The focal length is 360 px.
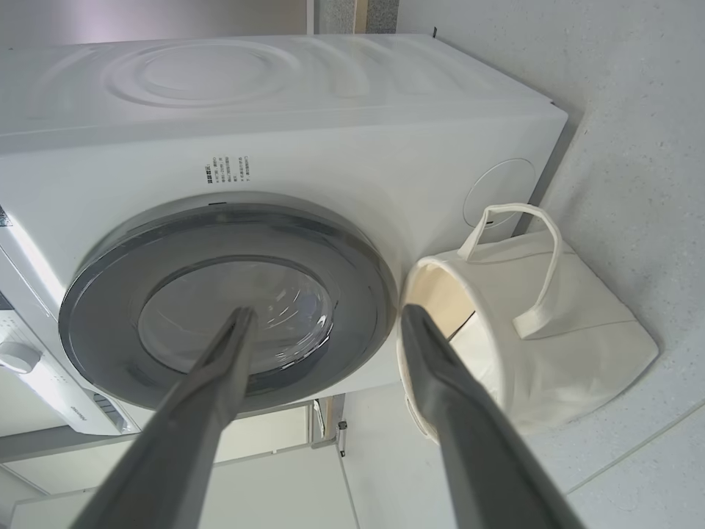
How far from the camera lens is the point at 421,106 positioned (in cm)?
45.9

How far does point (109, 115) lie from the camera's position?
0.38 m

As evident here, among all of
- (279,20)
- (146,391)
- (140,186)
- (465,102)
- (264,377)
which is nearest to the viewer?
(140,186)

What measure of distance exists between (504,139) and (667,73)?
17.0 cm

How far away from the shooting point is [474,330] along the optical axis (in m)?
0.63

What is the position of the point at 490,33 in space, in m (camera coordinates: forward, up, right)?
(0.628, 0.401, 0.238)

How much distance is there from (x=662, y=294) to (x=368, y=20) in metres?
0.83

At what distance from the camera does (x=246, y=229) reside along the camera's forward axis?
1.325 feet

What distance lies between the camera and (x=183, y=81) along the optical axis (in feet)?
1.54

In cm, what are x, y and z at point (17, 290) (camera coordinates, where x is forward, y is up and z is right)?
(41.2, -3.3, -41.7)

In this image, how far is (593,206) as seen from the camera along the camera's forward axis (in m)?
0.50

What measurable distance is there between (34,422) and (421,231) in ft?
6.86

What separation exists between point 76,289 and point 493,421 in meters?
0.47

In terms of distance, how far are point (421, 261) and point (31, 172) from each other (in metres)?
0.47

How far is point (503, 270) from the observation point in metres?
0.46

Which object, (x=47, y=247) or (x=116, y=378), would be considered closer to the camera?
(x=47, y=247)

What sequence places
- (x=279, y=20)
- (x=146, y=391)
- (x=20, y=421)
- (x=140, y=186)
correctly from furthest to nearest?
(x=20, y=421) > (x=279, y=20) > (x=146, y=391) > (x=140, y=186)

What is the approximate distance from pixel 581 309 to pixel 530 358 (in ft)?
0.33

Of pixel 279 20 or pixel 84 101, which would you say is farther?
pixel 279 20

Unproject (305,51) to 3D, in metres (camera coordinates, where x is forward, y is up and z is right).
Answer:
(0.617, 0.372, -0.083)

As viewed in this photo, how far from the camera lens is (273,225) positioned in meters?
0.41

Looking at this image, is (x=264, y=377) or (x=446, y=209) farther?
(x=264, y=377)

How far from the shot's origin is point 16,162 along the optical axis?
1.052ft
